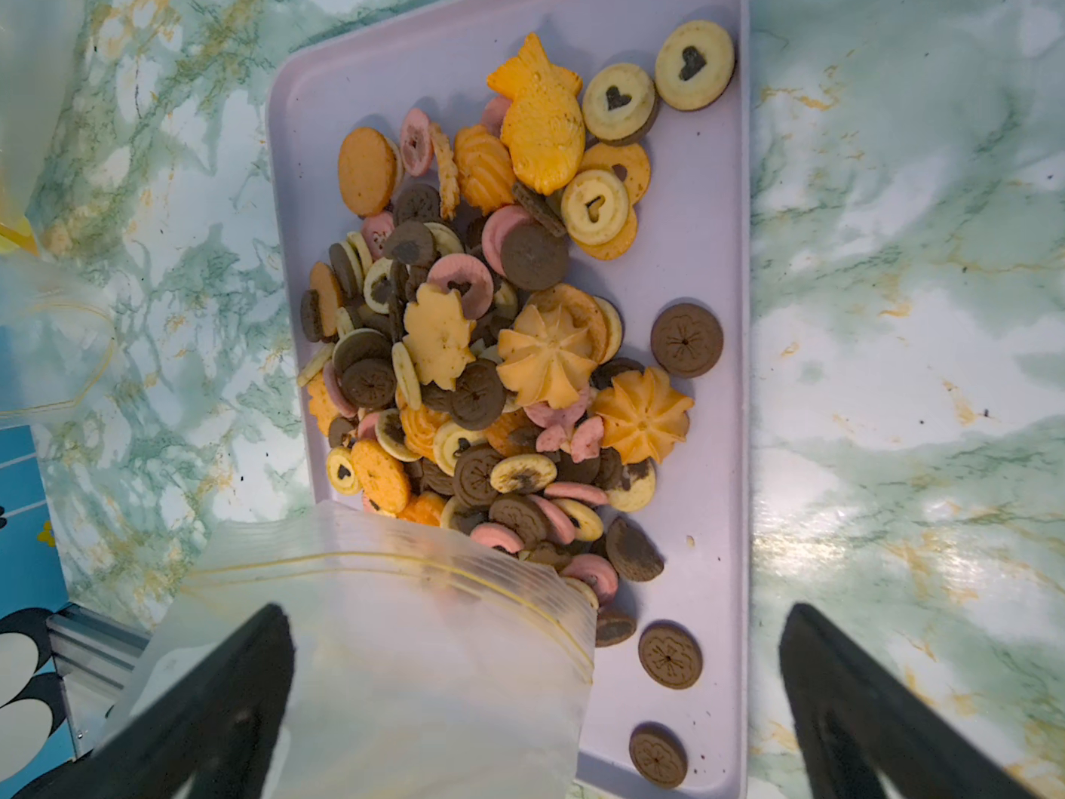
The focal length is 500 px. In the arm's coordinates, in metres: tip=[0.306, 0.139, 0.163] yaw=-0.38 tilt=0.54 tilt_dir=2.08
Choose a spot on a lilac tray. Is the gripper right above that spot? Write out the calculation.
Lilac tray: at (602, 4)
Going straight down, the gripper lands at: (659, 431)
Offset right in the image ~ -0.034 m
Offset up in the image ~ 0.171 m
Image right, in the arm's axes = (cos(yaw), sin(yaw)) = (cos(-0.38), sin(-0.38)) = (0.929, -0.371)
Image up, in the arm's axes = (-sin(yaw), cos(yaw)) = (0.371, 0.929)
Move = offset right * image right + offset up * image up = -0.034 * (0.929, -0.371) + 0.171 * (0.371, 0.929) = (0.032, 0.171) m
Goal = tip + move = (0.306, 0.139) + (0.032, 0.171) = (0.338, 0.310) m
Distance to move = sqrt(0.032**2 + 0.171**2) = 0.174 m
Lined up (within 0.02 m)? 0.174 >= 0.02, so no
